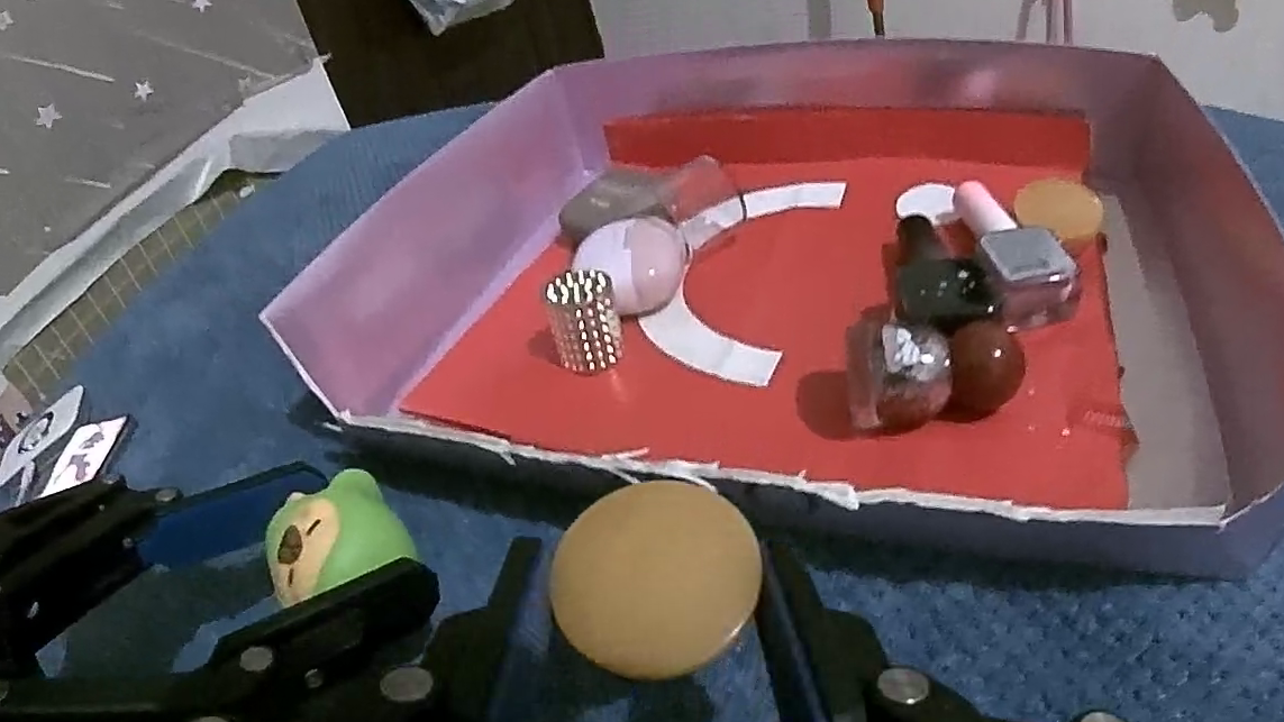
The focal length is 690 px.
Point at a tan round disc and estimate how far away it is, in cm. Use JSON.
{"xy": [658, 567], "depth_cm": 11.6}
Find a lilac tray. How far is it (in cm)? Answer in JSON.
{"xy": [1239, 390], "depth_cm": 15.0}
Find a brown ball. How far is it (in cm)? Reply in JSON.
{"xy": [989, 365], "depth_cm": 18.3}
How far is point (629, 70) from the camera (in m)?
0.335
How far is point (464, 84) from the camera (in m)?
1.152
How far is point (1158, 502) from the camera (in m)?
0.155
